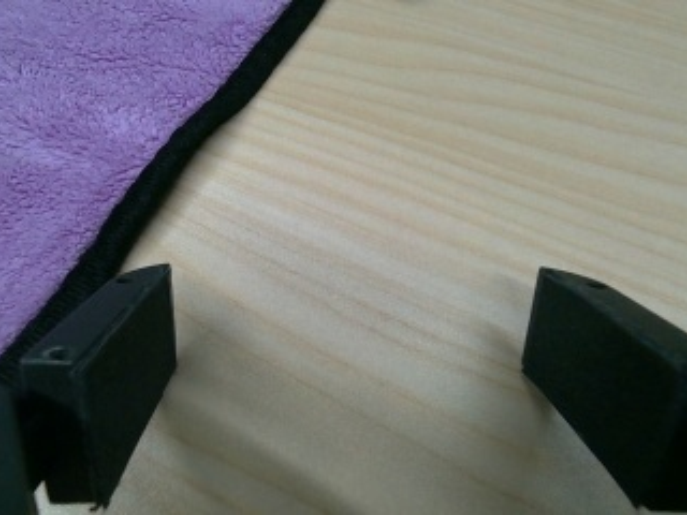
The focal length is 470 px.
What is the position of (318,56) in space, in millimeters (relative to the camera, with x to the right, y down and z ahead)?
(-8, -65, 151)

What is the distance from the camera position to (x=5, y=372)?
8.7cm

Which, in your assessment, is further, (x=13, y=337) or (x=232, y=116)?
(x=232, y=116)

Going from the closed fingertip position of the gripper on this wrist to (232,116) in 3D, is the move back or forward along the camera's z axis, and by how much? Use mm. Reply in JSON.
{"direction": "forward", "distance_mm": 23}

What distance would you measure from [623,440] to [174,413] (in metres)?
0.08

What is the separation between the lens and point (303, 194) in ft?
0.41

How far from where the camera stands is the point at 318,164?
0.13 metres

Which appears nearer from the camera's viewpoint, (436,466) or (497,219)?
(436,466)

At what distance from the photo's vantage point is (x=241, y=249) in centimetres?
11.4

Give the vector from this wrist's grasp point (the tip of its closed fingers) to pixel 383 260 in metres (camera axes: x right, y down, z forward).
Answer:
(0.010, -0.008, 0.003)

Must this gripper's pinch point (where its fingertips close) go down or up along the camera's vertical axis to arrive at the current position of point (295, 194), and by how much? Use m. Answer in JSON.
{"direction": "up", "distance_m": 0.025}

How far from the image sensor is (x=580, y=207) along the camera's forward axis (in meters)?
0.13

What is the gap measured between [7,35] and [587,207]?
7.21 inches

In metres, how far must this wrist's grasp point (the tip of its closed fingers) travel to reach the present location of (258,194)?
0.04

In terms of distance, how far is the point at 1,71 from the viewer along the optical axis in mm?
135

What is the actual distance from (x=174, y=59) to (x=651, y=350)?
0.454 feet

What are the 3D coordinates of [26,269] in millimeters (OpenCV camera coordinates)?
(-77, 3, 106)

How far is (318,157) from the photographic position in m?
0.13

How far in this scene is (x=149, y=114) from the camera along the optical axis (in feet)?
0.42

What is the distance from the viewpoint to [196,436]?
0.302 ft

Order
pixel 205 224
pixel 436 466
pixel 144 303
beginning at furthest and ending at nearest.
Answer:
pixel 205 224, pixel 436 466, pixel 144 303

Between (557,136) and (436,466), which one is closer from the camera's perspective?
(436,466)

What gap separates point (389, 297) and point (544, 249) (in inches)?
1.65

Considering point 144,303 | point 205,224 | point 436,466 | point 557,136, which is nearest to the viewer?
point 144,303

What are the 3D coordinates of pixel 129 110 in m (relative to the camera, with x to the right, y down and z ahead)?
(-0.062, -0.043, 0.129)

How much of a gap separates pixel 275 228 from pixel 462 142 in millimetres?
60

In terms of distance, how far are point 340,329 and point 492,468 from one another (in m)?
0.04
